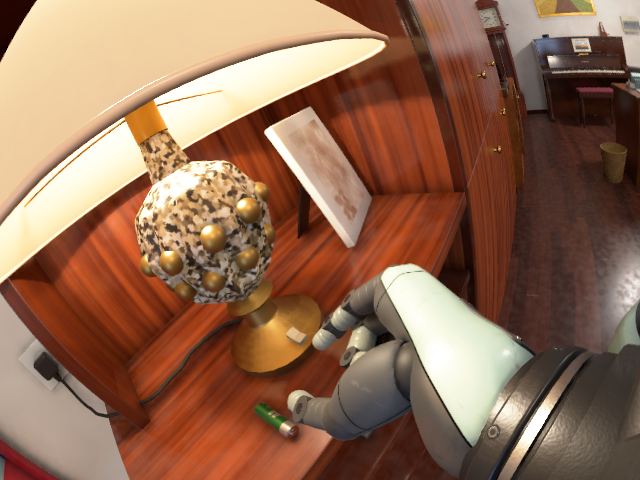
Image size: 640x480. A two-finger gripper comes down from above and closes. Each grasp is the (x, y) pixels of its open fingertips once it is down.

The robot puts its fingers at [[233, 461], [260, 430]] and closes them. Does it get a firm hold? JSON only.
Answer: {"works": false, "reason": "misses"}

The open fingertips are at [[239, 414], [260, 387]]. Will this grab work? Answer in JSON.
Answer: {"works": false, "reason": "misses"}

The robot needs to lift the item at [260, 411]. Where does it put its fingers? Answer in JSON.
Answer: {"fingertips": [[266, 436], [290, 407]]}

